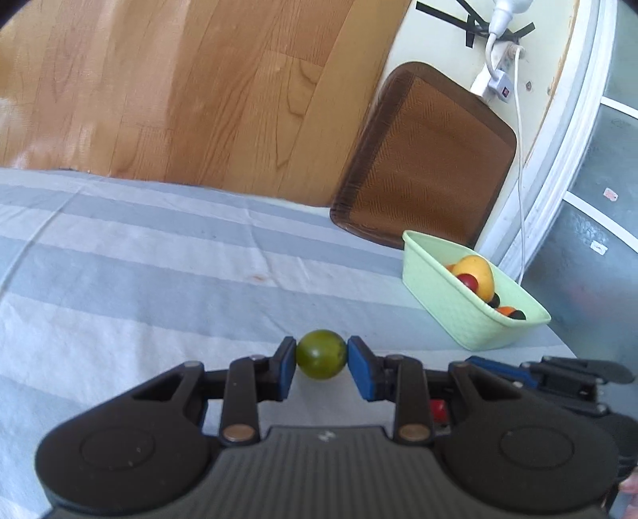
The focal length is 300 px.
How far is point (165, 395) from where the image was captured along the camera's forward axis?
0.08 m

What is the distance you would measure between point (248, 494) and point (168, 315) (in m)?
0.15

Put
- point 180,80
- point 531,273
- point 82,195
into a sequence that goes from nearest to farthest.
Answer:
1. point 82,195
2. point 180,80
3. point 531,273

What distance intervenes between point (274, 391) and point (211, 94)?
400mm

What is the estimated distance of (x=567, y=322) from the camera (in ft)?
1.57

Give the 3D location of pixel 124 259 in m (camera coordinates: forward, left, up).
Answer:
(0.190, 0.155, 0.012)

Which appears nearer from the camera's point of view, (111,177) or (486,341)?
(486,341)

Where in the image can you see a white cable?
(520, 160)

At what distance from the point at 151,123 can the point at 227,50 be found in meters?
0.15

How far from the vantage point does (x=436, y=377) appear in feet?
0.32

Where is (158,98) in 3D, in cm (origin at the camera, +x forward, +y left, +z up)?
(30.9, 23.1, 24.3)

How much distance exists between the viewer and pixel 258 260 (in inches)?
10.48

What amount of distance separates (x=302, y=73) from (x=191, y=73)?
0.16 m

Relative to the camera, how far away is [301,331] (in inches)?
8.07

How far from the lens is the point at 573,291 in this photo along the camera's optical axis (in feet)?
1.54

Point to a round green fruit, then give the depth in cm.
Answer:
[321, 355], 14.4 cm

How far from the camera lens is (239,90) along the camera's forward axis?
0.34 m

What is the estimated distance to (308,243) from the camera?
0.34m

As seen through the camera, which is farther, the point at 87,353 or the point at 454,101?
the point at 454,101
